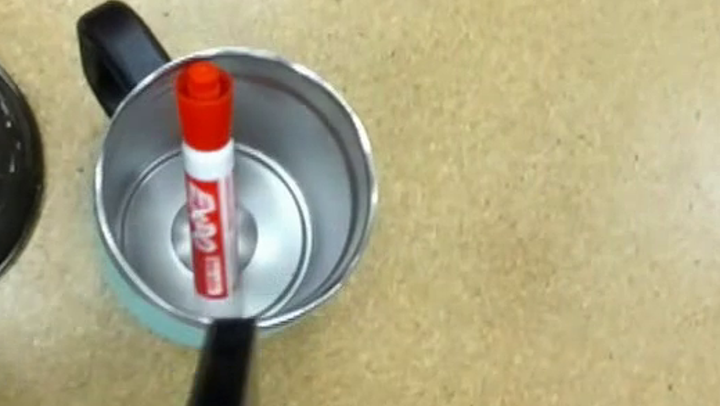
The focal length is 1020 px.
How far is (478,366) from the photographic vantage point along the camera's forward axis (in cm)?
42.6

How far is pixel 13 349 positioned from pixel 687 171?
0.30m

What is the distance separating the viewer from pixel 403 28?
17.50 inches

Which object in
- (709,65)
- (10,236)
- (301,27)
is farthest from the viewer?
(709,65)

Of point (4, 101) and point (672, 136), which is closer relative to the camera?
point (4, 101)

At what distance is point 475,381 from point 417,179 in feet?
0.29

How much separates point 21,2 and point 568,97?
0.24 m

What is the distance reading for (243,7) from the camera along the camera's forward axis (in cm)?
43.1

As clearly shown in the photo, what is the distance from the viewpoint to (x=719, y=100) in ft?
1.55

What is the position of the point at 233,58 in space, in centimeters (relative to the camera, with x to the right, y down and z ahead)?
(-4.0, -4.6, 32.3)

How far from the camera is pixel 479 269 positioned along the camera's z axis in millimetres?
433

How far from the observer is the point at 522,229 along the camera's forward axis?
1.446ft

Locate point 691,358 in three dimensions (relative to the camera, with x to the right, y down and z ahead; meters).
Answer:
(0.146, 0.069, 0.448)

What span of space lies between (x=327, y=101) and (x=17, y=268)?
15.6 centimetres

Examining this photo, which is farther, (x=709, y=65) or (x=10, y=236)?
(x=709, y=65)

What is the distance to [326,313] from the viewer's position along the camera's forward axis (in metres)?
0.41

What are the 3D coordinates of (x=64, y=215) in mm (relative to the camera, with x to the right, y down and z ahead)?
(-117, 5, 401)

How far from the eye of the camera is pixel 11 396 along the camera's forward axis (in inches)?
15.19

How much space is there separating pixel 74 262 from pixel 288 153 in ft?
0.32

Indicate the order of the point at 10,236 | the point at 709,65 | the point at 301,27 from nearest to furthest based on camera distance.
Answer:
the point at 10,236 < the point at 301,27 < the point at 709,65

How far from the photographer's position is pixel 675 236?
1.496 ft

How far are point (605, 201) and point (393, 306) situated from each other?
108 mm
